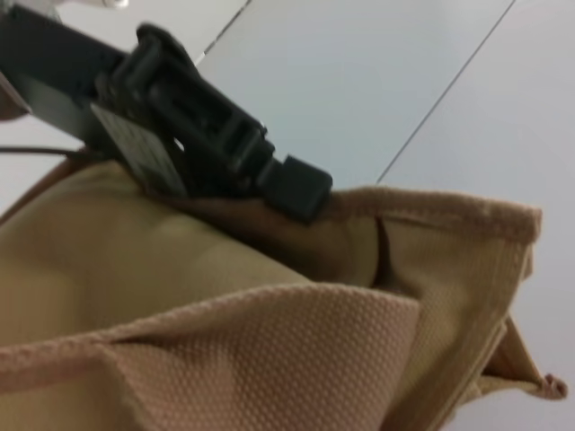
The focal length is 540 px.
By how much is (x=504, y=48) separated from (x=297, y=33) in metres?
0.305

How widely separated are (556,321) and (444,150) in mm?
231

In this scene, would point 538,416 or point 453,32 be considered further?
point 453,32

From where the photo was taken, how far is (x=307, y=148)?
73.0cm

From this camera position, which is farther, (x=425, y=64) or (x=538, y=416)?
(x=425, y=64)

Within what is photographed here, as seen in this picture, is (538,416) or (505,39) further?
(505,39)

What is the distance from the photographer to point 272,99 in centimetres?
79.3

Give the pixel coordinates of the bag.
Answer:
(225, 341)

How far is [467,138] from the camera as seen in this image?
0.647 m

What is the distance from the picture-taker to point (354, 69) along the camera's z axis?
0.759m

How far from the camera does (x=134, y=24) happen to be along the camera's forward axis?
2.581ft

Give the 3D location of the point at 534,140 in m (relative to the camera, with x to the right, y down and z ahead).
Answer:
(0.269, -0.086, 0.615)

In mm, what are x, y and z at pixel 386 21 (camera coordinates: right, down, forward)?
(132, -276, 775)

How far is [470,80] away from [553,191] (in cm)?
18.2

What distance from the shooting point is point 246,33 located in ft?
2.880

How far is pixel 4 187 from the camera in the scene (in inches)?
30.06

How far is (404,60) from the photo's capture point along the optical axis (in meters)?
0.733

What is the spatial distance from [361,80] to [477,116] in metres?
0.170
